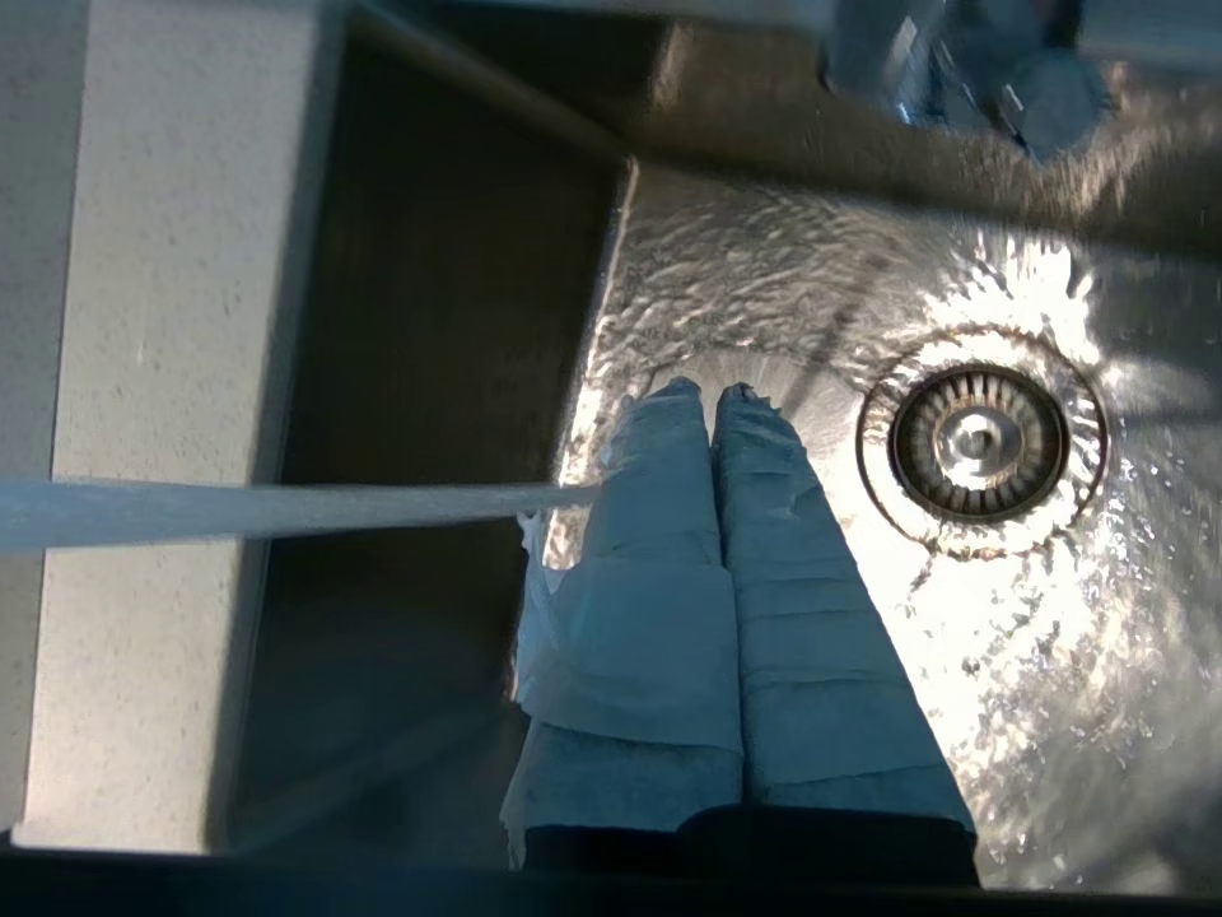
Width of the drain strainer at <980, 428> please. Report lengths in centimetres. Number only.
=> 11.4
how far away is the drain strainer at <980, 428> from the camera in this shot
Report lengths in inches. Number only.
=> 16.3
